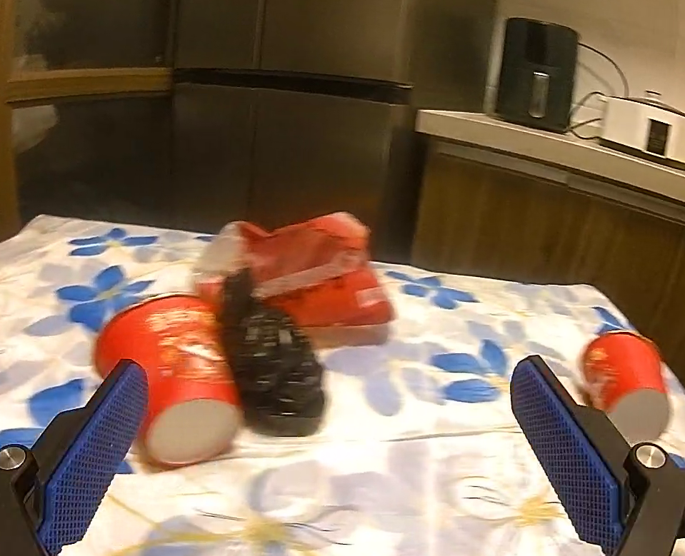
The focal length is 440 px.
From where this photo was taken, how far away is pixel (107, 419), in inches? No need to be exact. Write numbers in words.
Answer: three inches
Tell me the distance between the camera and pixel (227, 195). In inches, please. No need to be exact. Write numbers in words.
Answer: forty-four inches
Depth comparison between pixel (471, 34) and pixel (249, 410): which is farther?
Answer: pixel (471, 34)
Depth reading at pixel (329, 420), in inches? No need to be exact. Write numbers in words.
Answer: ten inches
